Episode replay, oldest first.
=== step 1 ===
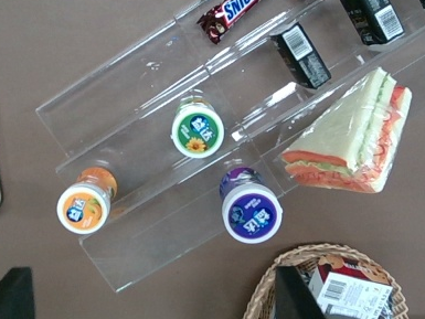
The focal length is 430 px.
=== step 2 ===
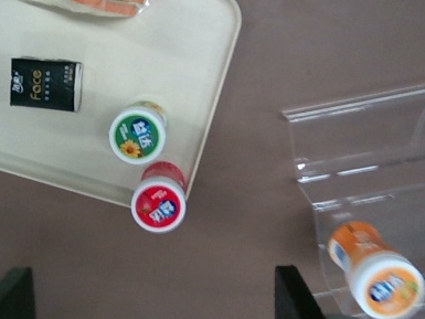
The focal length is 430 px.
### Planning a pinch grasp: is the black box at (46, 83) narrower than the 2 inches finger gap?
Nope.

